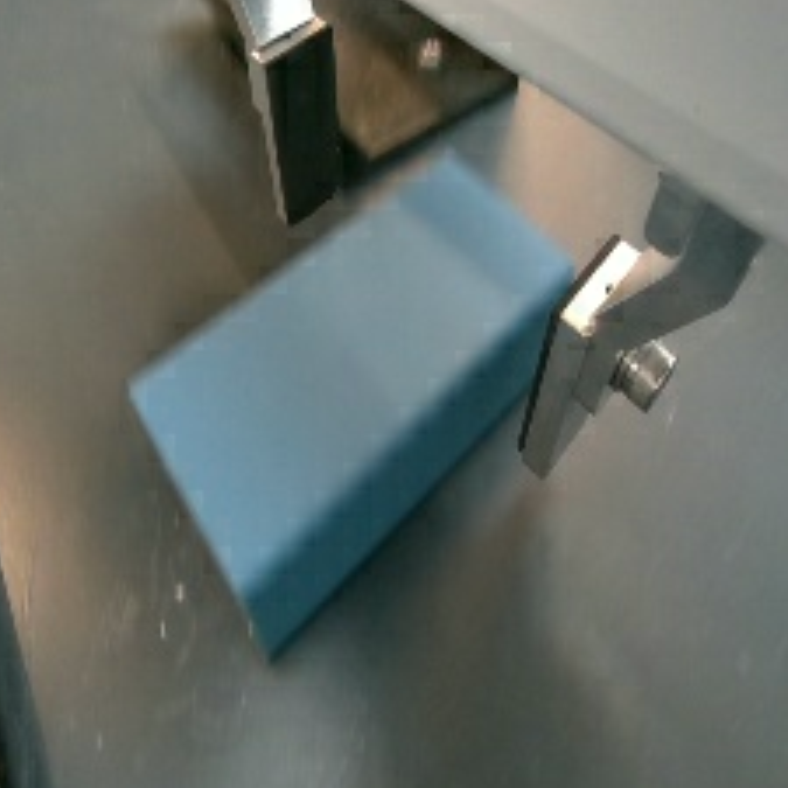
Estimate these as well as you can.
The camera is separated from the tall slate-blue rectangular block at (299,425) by 12 cm.
